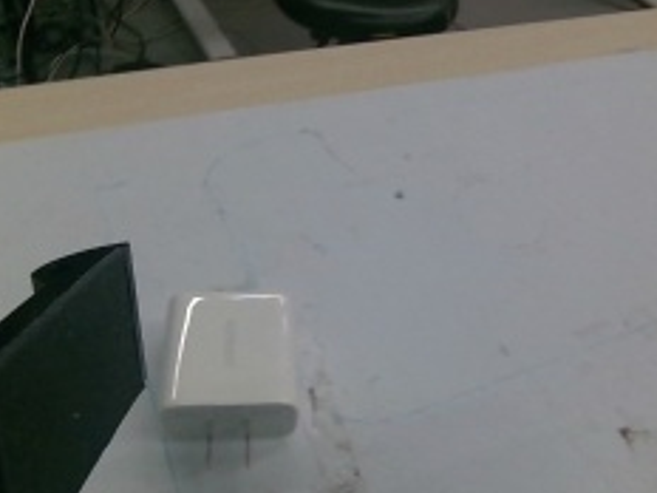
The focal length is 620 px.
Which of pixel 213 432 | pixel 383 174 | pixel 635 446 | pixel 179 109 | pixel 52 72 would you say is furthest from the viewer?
pixel 52 72

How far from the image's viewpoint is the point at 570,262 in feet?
0.99

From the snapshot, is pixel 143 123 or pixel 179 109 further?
pixel 179 109

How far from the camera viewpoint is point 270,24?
1749mm

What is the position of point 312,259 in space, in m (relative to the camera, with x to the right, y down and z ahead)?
(-0.007, 0.006, 0.287)

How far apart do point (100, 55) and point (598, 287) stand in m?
1.47

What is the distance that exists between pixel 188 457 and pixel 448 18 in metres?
0.96

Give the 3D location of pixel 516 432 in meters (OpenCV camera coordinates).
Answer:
(0.074, 0.073, 0.237)

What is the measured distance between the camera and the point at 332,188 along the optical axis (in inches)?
12.68

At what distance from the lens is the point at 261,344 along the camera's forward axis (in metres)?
0.22

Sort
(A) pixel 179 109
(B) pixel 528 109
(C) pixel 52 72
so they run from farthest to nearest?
(C) pixel 52 72 > (B) pixel 528 109 > (A) pixel 179 109

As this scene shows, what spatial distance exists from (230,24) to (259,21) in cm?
8.4

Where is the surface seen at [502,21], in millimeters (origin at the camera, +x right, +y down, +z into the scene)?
(549, -706, 1930)

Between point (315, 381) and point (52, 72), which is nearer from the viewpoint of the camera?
point (315, 381)

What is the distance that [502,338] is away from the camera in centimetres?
26.6

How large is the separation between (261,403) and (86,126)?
21.5 centimetres

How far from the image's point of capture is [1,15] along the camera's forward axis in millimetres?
1285

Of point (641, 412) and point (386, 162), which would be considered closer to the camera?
point (641, 412)

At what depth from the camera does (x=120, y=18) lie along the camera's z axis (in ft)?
5.47

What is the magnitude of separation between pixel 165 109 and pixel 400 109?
140 mm

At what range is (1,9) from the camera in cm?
128.0

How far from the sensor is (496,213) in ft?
1.05
